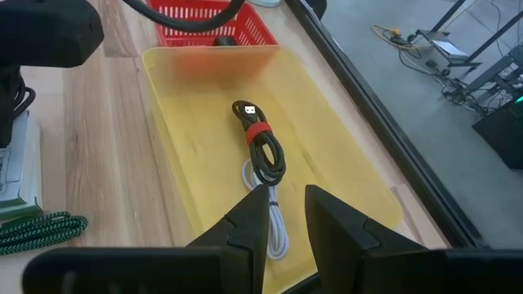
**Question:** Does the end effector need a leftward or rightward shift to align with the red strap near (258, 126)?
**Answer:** left

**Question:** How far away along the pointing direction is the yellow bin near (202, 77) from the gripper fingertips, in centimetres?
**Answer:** 24.7

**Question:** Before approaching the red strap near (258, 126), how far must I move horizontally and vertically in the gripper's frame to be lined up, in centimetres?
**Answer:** left 1.6 and down 2.5

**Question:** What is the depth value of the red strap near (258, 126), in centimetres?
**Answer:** 29.3

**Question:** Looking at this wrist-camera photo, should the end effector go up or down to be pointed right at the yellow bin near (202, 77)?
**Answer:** up

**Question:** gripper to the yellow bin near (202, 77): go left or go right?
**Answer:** left

